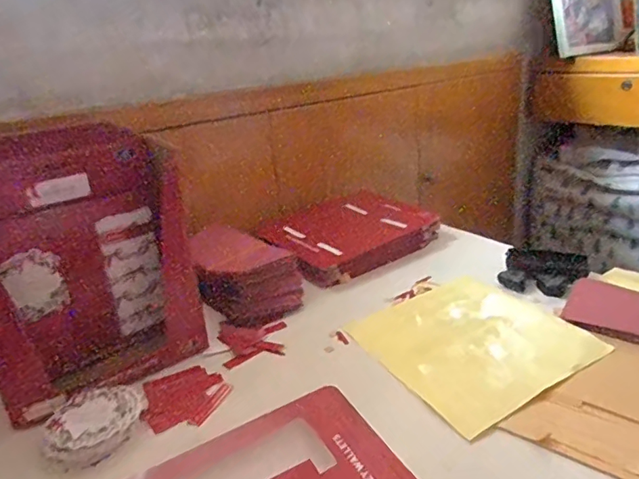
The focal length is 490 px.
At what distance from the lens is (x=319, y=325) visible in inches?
24.49

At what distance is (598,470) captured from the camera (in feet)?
1.280

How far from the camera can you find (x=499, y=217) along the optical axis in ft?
4.905

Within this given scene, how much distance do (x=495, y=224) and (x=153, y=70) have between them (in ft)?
3.651

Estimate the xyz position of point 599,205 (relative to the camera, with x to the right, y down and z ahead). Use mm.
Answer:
(775, -95, 1329)

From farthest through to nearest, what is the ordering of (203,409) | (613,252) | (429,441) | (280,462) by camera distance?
(613,252) → (203,409) → (429,441) → (280,462)

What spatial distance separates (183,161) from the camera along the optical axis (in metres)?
0.735

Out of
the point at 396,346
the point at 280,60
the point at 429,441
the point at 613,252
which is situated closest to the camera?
the point at 429,441

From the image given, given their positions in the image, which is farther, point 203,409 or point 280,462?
point 203,409

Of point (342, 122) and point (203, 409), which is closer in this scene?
point (203, 409)

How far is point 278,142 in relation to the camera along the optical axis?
34.12 inches

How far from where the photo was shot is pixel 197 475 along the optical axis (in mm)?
390

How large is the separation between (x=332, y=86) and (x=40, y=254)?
0.616 m

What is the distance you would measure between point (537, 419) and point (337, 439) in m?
0.187

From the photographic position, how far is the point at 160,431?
471 millimetres

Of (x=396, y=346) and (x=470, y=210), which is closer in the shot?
(x=396, y=346)

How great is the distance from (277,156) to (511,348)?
0.511 m

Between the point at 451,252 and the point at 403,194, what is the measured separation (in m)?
0.308

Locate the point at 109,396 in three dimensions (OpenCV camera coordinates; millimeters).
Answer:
(-199, 150, 480)

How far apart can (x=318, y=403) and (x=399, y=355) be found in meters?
0.145

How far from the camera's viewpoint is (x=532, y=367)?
0.506 meters

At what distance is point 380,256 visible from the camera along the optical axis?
0.765 m

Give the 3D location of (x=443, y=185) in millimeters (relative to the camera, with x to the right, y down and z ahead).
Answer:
(387, -167, 1516)
